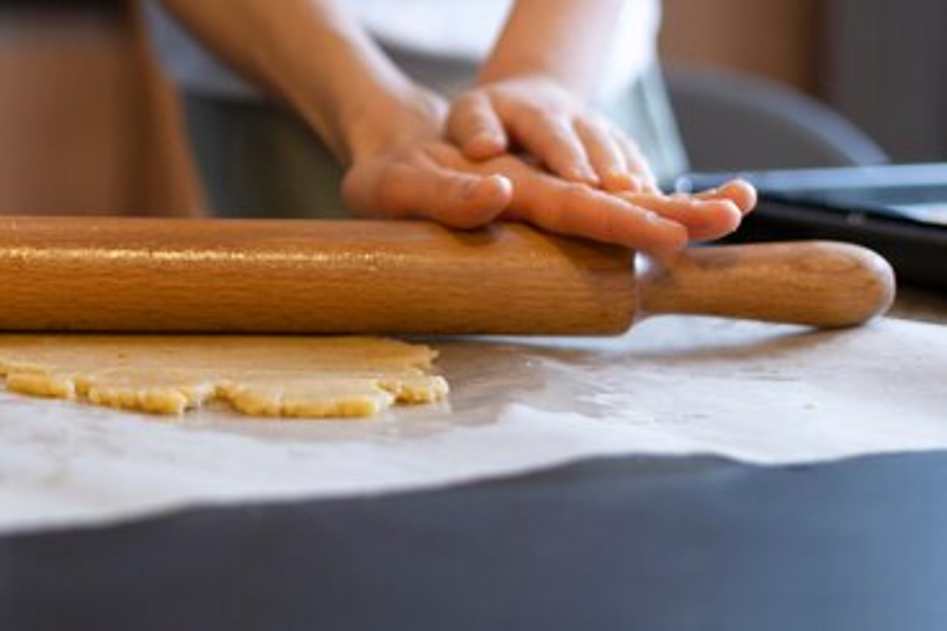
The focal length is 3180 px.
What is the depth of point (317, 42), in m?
1.116
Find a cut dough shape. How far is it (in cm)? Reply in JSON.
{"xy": [212, 372], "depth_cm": 87.9}
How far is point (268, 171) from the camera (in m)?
1.253
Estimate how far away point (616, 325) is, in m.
0.939
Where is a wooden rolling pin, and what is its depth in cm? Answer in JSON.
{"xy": [158, 279], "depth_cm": 91.8}
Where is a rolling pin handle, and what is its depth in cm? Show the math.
Pixel: (773, 284)
Edge pixels: (639, 284), (894, 284)
Size in pixels = 894 − 639 = 255 px
Actual size ≈ 7.6 cm
Distance = focal length × actual size ÷ size in pixels = 3180 × 7.6 ÷ 255 = 94.8 cm
